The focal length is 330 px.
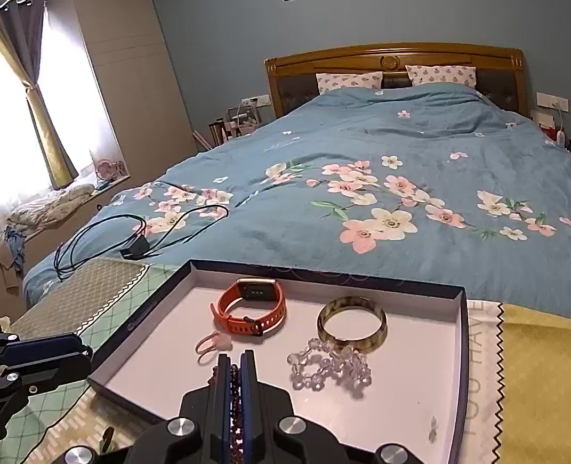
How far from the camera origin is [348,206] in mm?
606

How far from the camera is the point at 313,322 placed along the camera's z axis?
29.0 centimetres

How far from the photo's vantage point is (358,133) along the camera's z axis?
114.6 cm

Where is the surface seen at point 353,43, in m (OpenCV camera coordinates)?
(0.507, -1.302, 1.959)

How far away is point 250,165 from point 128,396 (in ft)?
3.151

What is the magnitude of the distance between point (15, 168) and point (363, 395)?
2648 mm

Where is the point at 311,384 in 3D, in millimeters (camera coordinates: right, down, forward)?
(22, 114, 230)

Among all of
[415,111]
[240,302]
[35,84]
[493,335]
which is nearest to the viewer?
[493,335]

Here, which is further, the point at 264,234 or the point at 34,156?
the point at 34,156

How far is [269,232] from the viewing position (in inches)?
22.74

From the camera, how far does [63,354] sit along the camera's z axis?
0.159 metres

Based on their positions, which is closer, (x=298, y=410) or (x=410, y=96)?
(x=298, y=410)

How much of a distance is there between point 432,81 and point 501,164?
103.5 centimetres

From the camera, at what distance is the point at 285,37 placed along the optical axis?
2132 mm

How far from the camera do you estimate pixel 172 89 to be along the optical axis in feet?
8.720

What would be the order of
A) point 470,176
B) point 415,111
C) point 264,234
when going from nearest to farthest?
point 264,234
point 470,176
point 415,111

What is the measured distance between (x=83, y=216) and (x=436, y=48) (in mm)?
2602

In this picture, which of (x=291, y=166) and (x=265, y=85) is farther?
(x=265, y=85)

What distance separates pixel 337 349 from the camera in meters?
0.249

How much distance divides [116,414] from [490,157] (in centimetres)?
116.1

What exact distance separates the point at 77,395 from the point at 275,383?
19.6 centimetres

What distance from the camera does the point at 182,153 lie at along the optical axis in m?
2.839

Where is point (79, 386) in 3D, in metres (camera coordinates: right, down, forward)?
(-0.201, 0.148, 0.249)
